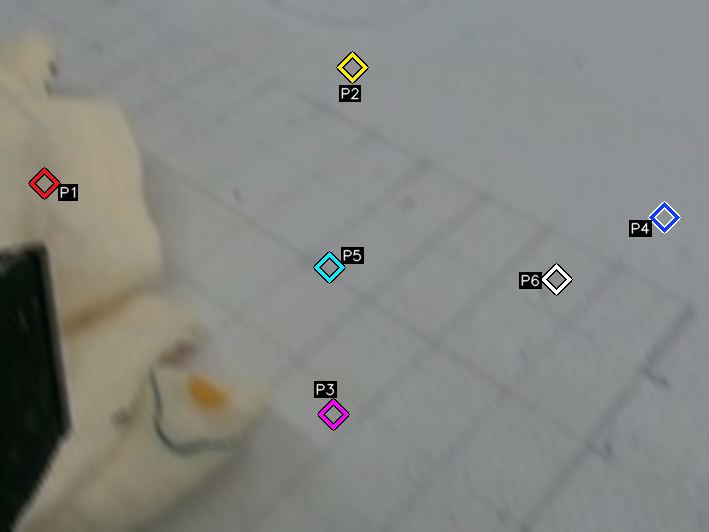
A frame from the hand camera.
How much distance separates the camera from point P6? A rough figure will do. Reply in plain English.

From the lens, point P6 is about 20 cm away.

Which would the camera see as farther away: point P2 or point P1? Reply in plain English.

Given point P2 and point P1, the farther one from the lens is point P2.

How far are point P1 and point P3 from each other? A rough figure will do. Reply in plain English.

Between point P1 and point P3, the distance is 8 cm.

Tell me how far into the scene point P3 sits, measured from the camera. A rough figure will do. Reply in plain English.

The image puts point P3 at a depth of 17 cm.

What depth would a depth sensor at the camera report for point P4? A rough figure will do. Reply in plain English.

The camera's distance to point P4 comes out to 21 cm.

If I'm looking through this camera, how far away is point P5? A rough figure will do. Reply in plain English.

The range from the camera to point P5 is 20 cm.

